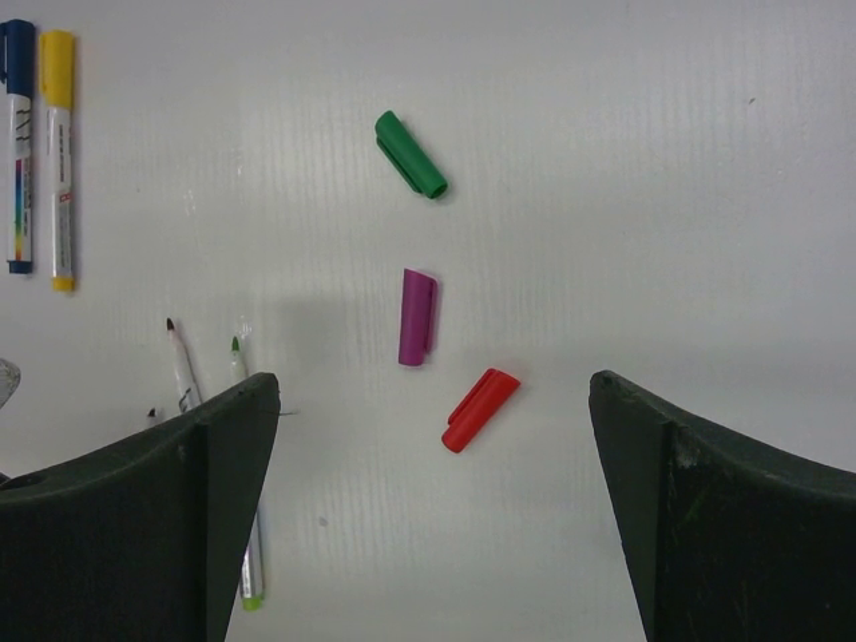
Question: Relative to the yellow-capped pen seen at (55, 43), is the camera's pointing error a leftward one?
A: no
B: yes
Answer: A

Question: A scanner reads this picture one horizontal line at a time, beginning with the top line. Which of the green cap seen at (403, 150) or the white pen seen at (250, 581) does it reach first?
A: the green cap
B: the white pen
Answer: A

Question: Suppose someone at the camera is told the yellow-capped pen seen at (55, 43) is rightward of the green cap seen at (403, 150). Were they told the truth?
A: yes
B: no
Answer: B

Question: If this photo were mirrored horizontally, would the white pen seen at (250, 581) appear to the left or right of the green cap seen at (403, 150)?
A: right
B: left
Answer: A

